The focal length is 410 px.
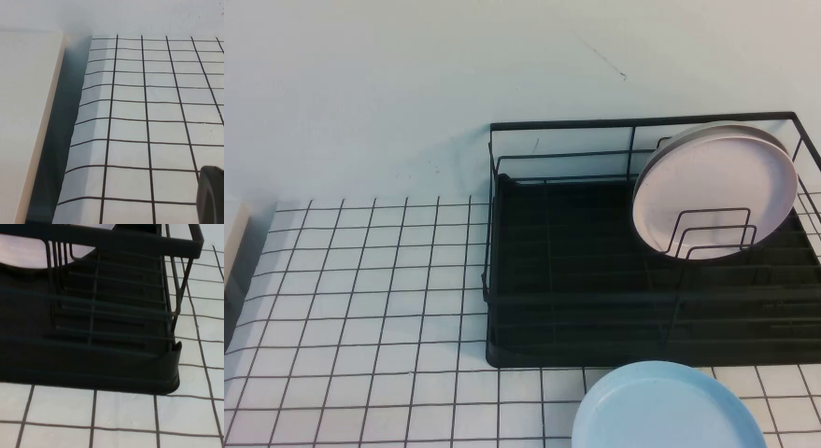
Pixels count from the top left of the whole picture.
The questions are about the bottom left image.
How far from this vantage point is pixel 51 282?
41.6cm

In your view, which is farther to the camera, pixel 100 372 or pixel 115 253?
pixel 115 253

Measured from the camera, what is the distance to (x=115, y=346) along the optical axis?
1.269 ft

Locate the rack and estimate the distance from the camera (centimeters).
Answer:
[66,352], 36.0 centimeters

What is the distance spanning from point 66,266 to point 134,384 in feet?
0.581

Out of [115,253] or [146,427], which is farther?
[115,253]

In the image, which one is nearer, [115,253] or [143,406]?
[143,406]

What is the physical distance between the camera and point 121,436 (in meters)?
0.323

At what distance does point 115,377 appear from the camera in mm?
356

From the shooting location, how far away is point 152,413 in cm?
34.4

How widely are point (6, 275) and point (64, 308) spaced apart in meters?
0.081

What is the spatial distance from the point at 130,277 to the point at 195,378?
15.9 centimetres

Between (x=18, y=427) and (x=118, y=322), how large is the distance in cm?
14.9

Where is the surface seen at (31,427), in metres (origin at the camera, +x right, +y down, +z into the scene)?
(-0.062, 0.071, 0.319)

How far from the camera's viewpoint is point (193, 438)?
330 millimetres

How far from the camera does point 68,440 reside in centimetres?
31.5

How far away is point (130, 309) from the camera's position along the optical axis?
0.397 meters

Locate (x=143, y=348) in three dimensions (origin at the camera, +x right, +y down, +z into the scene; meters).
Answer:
(0.030, 0.012, 0.389)
